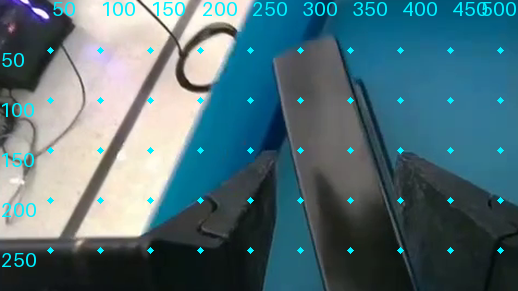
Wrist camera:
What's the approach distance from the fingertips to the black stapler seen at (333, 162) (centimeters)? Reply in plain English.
Roughly 1.4 cm ahead of the tips.
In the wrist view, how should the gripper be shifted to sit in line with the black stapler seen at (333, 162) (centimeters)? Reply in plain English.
0.1 cm to the right and 0.8 cm down should do it.
